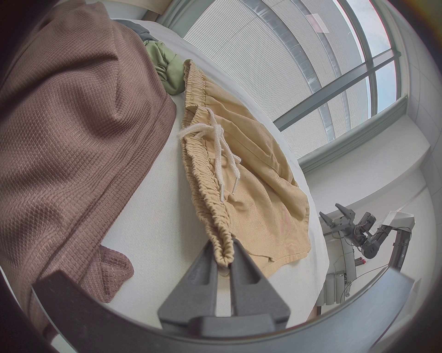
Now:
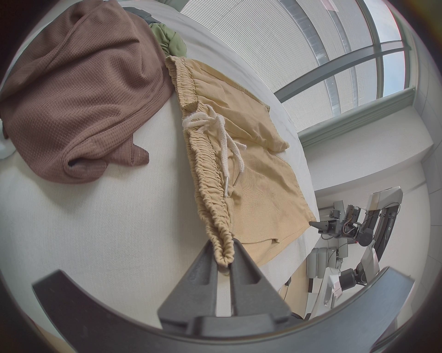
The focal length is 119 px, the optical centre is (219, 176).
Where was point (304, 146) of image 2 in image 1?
[304, 172]
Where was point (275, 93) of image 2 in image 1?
[273, 122]
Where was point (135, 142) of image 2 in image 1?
[108, 243]
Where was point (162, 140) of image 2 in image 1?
[152, 231]
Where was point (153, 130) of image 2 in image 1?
[135, 215]
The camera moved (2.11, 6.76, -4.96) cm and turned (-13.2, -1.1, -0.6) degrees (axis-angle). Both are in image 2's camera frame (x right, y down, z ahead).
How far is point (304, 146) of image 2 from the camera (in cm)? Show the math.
Match in image 1: (304, 172)
Lens distortion: too large to triangulate
Estimated depth ≈ 173.5 cm
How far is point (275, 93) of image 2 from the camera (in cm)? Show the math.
Match in image 1: (273, 122)
Lens distortion: too large to triangulate
Estimated depth ≈ 116.3 cm
